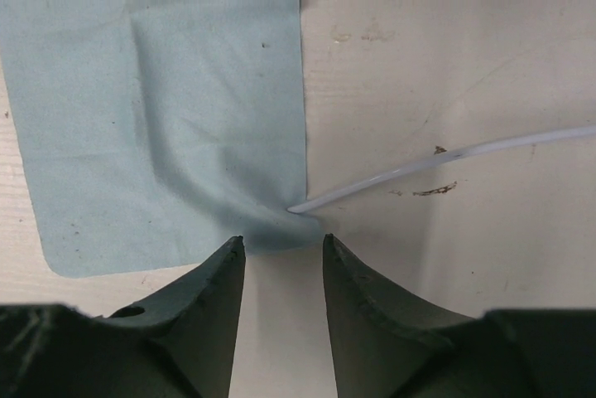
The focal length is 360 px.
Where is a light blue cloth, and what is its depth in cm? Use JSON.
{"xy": [155, 83], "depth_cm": 15.1}
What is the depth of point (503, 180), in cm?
14.3
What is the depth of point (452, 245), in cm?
15.0
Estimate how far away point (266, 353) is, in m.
0.165
